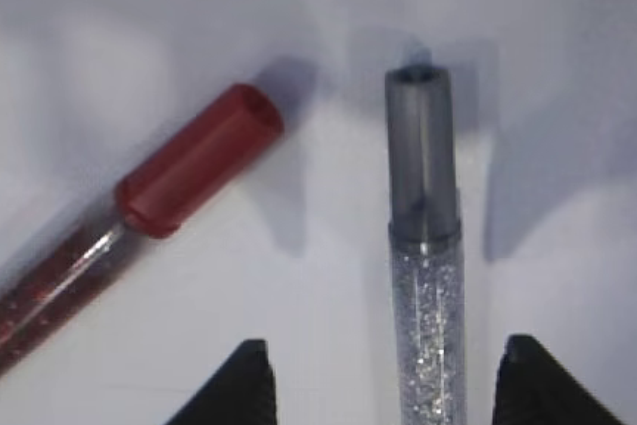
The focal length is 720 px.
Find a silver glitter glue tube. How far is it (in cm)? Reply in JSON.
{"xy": [425, 369], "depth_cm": 14.7}
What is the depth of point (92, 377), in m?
0.17
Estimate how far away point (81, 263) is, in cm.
14.0
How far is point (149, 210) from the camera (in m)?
0.13
